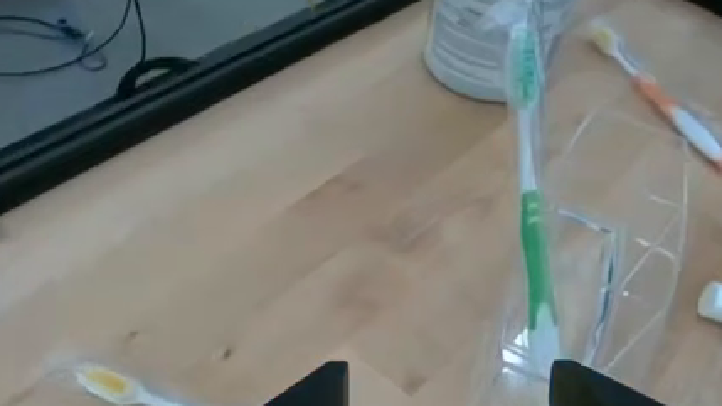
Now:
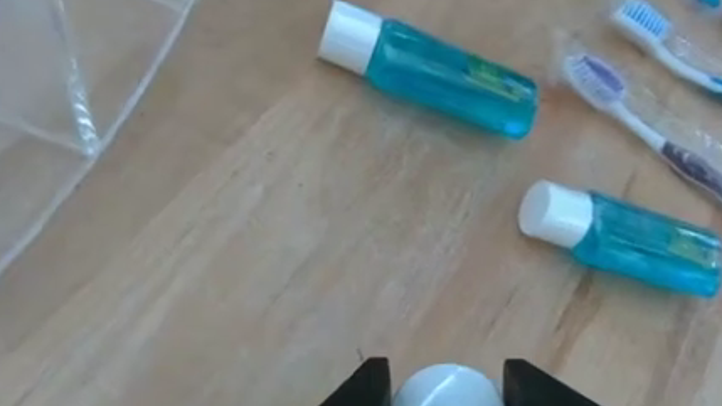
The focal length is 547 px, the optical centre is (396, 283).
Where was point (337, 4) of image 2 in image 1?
[715, 284]
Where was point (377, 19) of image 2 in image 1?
out of view
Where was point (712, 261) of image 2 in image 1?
out of view
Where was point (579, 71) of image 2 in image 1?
out of view
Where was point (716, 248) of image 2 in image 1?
out of view
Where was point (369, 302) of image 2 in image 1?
out of view
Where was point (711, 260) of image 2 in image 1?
out of view
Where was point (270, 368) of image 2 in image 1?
out of view
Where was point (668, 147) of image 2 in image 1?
out of view
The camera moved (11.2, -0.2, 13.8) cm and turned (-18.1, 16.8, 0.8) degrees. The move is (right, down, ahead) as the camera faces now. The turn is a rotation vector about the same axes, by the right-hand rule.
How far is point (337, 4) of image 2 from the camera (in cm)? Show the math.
Match in image 1: (715, 284)
Lens distortion: small
Without the rotation = (715, 284) rotated by (18.1, -16.8, -0.8) degrees = (535, 111)
Parallax in x = 535 - 337 = 198 px
Pixels from centre = 535 - 396 = 139 px
Depth = (focal length * move right - pixels from centre * move ahead) / parallax = (547 * 11.2 - 139 * 13.8) / 198 = (6126.4 - 1918.2) / 198 = 4208.2 / 198 = 21.3 cm
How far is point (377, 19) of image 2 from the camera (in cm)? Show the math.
Match in image 1: out of view, so can't triangulate
Depth: about 20.7 cm
